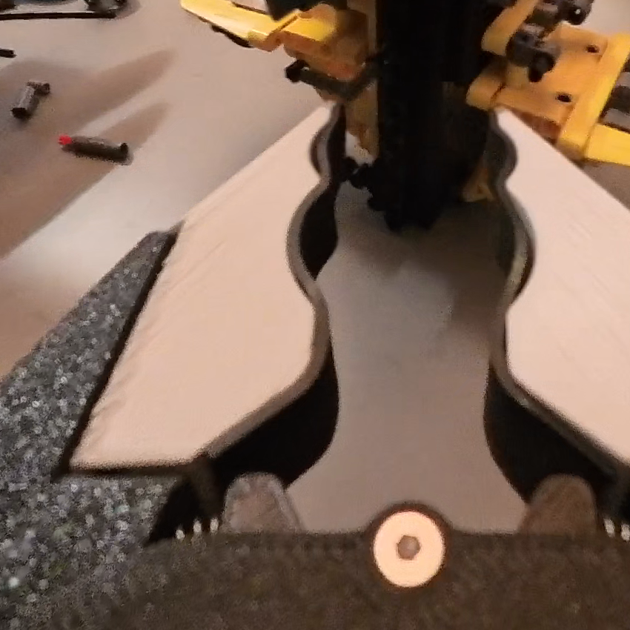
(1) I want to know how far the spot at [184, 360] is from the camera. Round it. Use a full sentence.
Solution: The spot at [184, 360] is at a depth of 0.08 m.
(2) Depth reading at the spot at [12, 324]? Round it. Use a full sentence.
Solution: The spot at [12, 324] has a depth from the camera of 0.24 m.
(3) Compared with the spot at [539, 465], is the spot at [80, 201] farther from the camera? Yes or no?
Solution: Yes.
